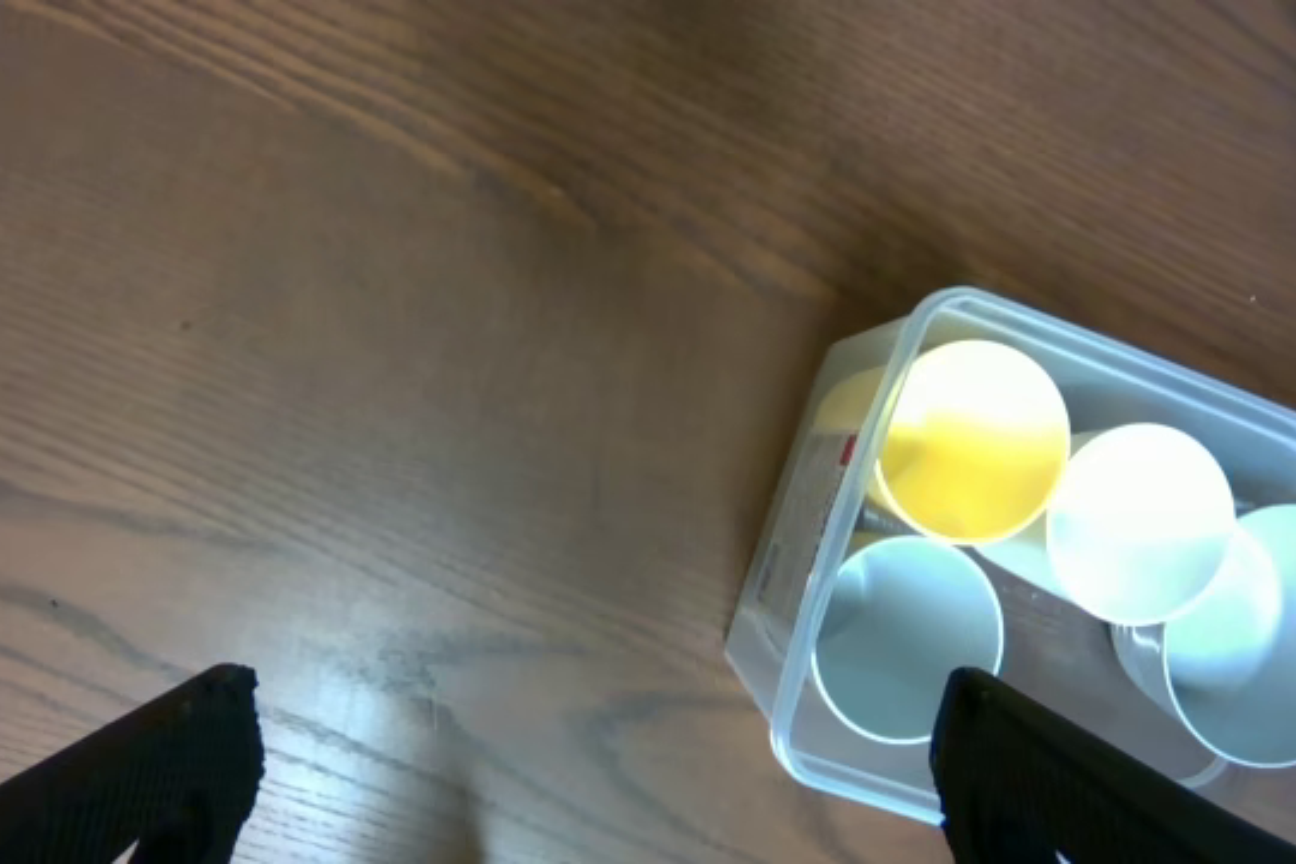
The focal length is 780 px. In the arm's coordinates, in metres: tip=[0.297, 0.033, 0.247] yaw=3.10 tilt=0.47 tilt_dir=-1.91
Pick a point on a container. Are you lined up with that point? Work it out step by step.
Container: at (1282, 454)
Spot straight below the gripper: (497, 504)
Error right in the image ≈ 0.316 m
Error up in the image ≈ 0.028 m
Image right, in the arm's axes = (cos(yaw), sin(yaw)) = (cos(3.10), sin(3.10)) = (-0.999, 0.042)
Image up, in the arm's axes = (-sin(yaw), cos(yaw)) = (-0.042, -0.999)
Move = error right × image right + error up × image up = 0.316 × (-0.999, 0.042) + 0.028 × (-0.042, -0.999) = (-0.317, -0.015) m
New position = tip + move = (0.297, 0.033) + (-0.317, -0.015) = (-0.020, 0.018) m
Distance to move = √((-0.317)² + (-0.015)²) = 0.317 m
Lined up (within 0.02 m)? 0.317 ≥ 0.02, so no
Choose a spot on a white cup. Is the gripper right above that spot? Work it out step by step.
White cup: at (913, 610)
Spot straight below the gripper: (497, 504)
Error right in the image ≈ 0.163 m
Error up in the image ≈ -0.035 m
Image right, in the arm's axes = (cos(yaw), sin(yaw)) = (cos(3.10), sin(3.10)) = (-0.999, 0.042)
Image up, in the arm's axes = (-sin(yaw), cos(yaw)) = (-0.042, -0.999)
Move = error right × image right + error up × image up = 0.163 × (-0.999, 0.042) + (-0.035) × (-0.042, -0.999) = (-0.161, 0.042) m
New position = tip + move = (0.297, 0.033) + (-0.161, 0.042) = (0.136, 0.075) m
Distance to move = √((-0.161)² + 0.042²) = 0.166 m
Lined up (within 0.02 m)? 0.166 ≥ 0.02, so no
